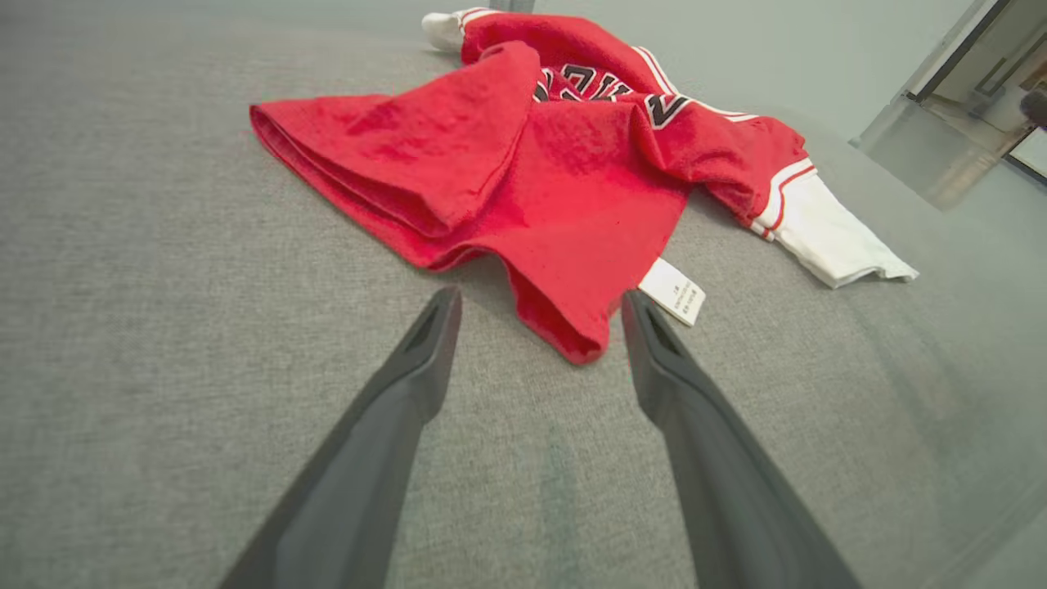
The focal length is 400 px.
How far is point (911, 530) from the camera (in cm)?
16.4
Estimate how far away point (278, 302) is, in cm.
14.4
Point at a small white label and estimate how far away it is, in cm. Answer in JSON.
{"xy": [667, 285], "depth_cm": 19.8}
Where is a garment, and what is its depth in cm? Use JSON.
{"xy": [532, 162], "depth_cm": 21.3}
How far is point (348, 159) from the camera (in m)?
0.174
